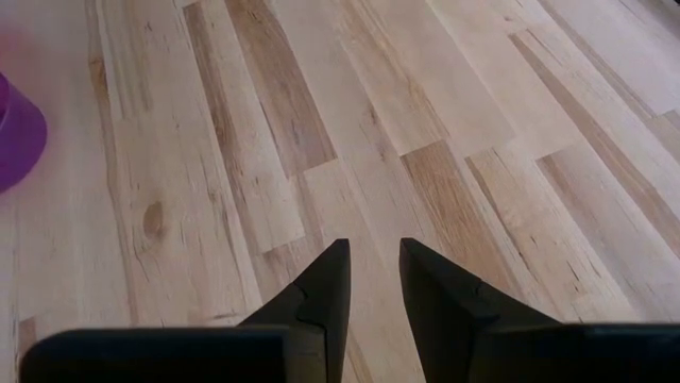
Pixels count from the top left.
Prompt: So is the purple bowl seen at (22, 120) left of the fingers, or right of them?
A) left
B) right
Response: A)

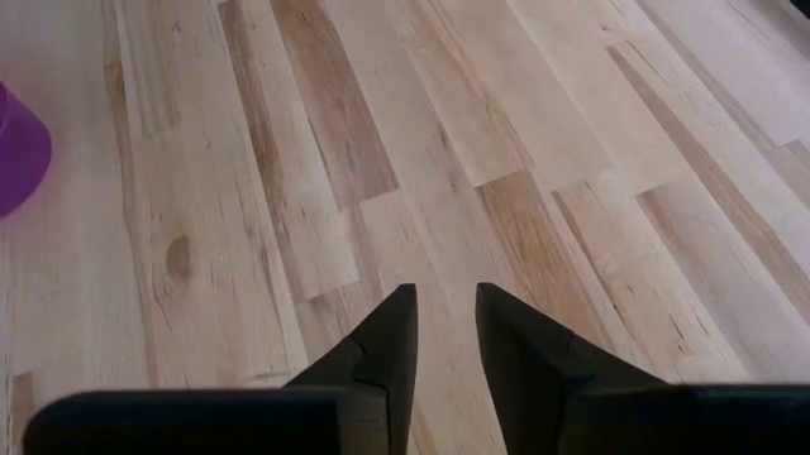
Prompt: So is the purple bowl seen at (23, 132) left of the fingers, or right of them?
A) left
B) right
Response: A)

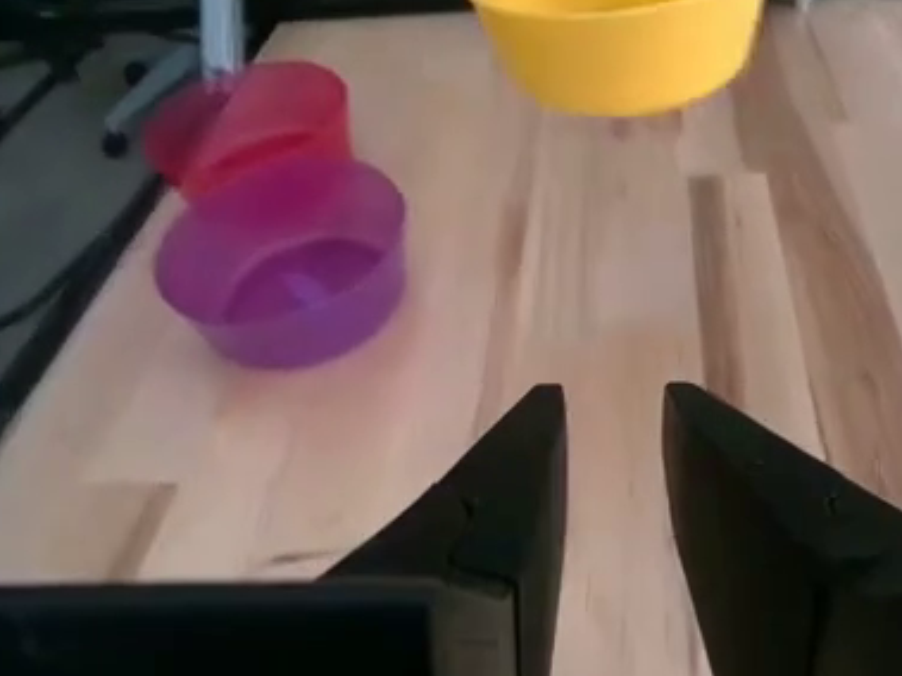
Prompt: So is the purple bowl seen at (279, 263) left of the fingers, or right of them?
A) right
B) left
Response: B)

